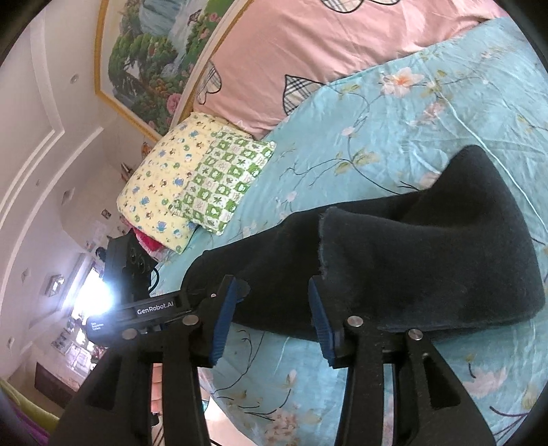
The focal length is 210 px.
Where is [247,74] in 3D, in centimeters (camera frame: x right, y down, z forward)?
(-7.7, -46.0, 51.1)

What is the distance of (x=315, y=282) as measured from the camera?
10.3cm

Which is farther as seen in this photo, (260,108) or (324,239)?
(260,108)

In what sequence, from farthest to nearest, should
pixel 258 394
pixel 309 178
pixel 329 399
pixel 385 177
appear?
1. pixel 309 178
2. pixel 385 177
3. pixel 258 394
4. pixel 329 399

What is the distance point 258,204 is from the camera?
0.492m

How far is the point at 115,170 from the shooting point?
7.574ft

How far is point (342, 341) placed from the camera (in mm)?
68

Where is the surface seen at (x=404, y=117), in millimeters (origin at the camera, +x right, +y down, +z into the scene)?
(204, -171, 248)

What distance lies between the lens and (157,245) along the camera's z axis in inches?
25.52

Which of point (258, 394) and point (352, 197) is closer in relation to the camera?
point (258, 394)

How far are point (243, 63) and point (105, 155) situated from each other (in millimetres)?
2695

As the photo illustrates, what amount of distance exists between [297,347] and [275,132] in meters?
0.618

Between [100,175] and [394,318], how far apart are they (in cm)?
332.6

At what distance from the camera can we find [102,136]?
66.25 inches

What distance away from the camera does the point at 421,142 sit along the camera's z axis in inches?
7.76

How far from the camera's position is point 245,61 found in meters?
0.471

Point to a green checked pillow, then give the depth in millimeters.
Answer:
[223, 182], 607 millimeters

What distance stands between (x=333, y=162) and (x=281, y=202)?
12.9 centimetres
